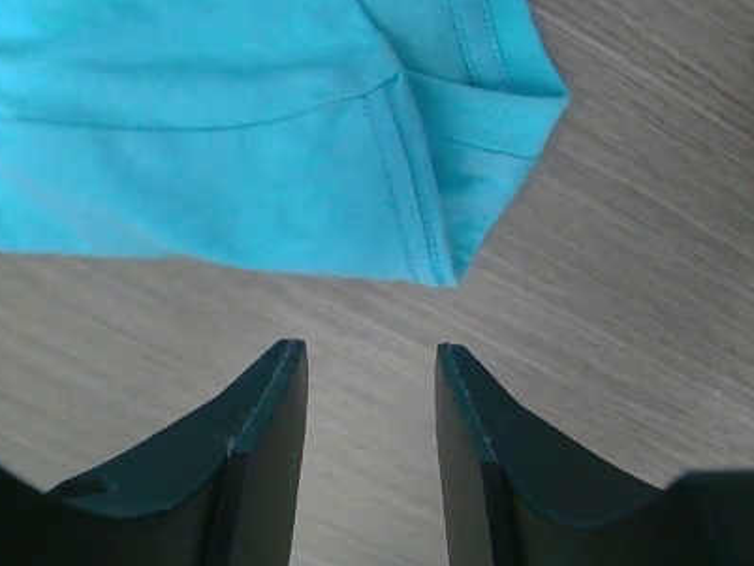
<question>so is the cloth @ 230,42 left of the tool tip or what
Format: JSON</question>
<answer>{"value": true}</answer>
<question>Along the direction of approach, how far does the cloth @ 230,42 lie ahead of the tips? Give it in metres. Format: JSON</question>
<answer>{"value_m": 0.101}</answer>
